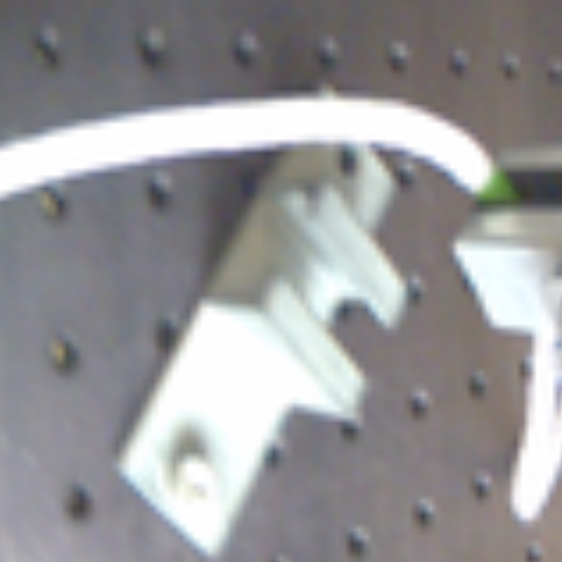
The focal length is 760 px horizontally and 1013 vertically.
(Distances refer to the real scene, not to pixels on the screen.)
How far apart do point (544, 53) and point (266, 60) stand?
11.9 centimetres

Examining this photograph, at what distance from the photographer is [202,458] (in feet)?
0.609

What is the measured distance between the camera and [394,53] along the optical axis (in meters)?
0.226

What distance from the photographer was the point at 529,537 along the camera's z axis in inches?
10.12

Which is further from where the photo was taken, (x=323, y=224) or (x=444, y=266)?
(x=444, y=266)

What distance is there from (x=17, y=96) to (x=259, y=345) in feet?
0.236

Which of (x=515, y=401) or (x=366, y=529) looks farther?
(x=515, y=401)

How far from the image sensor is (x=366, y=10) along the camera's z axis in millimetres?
218

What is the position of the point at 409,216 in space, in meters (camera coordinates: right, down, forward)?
(0.039, -0.014, 0.226)

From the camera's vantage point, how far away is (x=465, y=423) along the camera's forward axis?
0.239 metres

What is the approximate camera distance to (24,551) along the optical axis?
165mm

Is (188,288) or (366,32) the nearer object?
(188,288)

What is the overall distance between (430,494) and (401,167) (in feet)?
0.254

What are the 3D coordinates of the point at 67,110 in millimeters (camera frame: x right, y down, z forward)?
(-50, -30, 171)

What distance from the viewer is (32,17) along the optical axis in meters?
0.166

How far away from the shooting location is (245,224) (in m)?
0.192

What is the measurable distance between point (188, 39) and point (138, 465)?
8.0 cm

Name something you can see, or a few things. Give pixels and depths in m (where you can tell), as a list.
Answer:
- cable (174, 152)
- fixture (259, 366): 0.192 m
